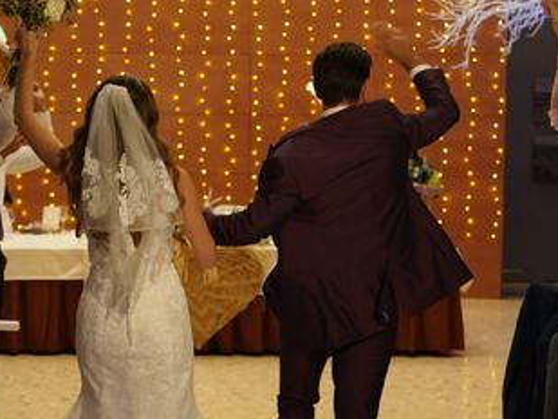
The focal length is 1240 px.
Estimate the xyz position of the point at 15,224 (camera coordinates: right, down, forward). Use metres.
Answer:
(-2.35, 0.14, 10.92)

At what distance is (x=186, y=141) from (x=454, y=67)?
2655 mm

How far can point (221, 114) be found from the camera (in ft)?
39.6

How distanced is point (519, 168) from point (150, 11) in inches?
169

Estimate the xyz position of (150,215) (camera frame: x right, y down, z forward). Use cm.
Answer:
(-39, 2, 372)

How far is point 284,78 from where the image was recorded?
12.1 m

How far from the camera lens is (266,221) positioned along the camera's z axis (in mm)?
3933

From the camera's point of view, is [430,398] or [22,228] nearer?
[430,398]

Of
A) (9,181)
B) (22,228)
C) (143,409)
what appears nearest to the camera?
(143,409)

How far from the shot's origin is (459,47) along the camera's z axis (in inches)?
476

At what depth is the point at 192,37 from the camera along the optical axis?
1202 cm

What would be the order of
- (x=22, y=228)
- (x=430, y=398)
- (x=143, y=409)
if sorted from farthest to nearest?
(x=22, y=228) > (x=430, y=398) > (x=143, y=409)

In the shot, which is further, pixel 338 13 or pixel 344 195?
pixel 338 13

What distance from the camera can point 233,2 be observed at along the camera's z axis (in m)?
12.1

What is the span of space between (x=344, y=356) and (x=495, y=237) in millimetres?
8358

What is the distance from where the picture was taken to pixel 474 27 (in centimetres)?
1154

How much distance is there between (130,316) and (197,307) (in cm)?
468

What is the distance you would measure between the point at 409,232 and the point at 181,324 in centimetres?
81

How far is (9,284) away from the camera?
8.53 m

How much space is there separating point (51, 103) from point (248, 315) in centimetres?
399

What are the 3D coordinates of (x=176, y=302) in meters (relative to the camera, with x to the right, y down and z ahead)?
(-0.32, 0.29, 3.79)

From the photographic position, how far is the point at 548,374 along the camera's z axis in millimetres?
4254
